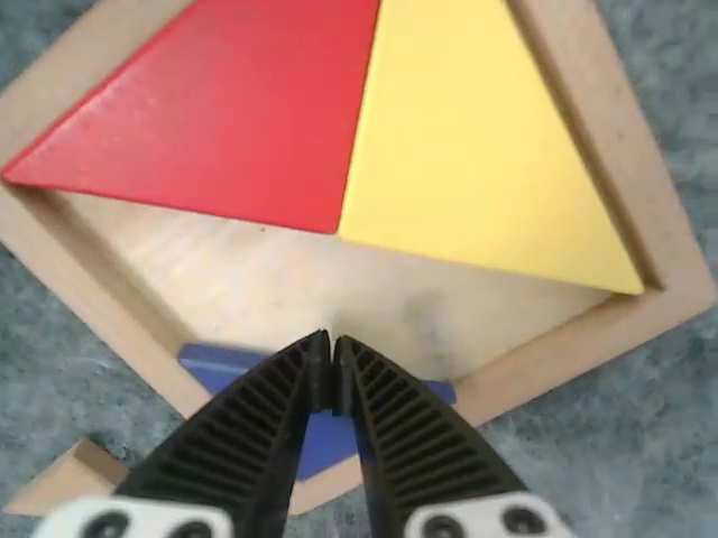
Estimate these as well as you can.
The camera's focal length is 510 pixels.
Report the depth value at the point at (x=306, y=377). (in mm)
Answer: It's about 114 millimetres away.
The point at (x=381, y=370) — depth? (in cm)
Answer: Its depth is about 11.3 centimetres.
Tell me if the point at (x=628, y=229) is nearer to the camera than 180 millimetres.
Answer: Yes.
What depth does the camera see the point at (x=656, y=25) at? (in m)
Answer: Approximately 0.105 metres.
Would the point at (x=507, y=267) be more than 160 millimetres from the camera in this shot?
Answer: No.
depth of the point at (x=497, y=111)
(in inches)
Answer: About 4.1 inches.
